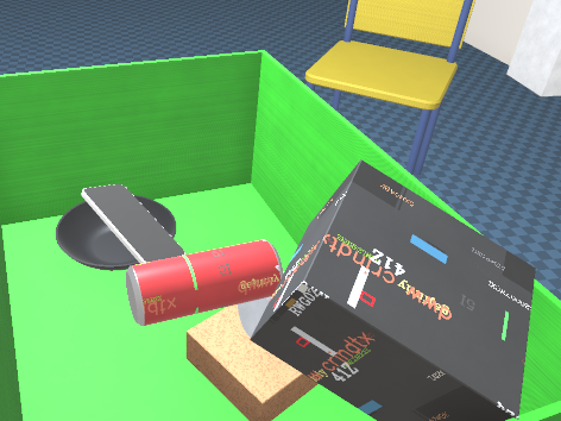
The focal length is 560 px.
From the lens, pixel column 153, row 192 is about 84.6 centimeters away.
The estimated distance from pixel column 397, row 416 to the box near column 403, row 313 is 8.5 centimeters.
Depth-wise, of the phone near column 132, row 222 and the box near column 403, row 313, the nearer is the box.
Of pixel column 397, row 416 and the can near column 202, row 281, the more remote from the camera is the can near column 202, row 281.
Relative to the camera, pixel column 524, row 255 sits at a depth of 196.4 centimeters.
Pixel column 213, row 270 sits 47.4 centimeters from the camera.
